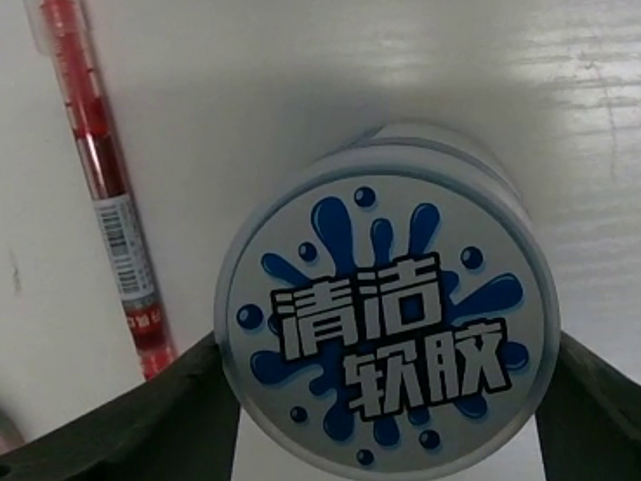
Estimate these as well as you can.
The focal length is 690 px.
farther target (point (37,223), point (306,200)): Point (37,223).
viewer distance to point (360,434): 129 mm.
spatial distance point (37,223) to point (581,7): 163 mm.
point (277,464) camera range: 219 mm.
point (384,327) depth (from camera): 124 mm.
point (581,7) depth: 166 mm.
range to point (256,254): 126 mm.
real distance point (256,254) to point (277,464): 115 mm.
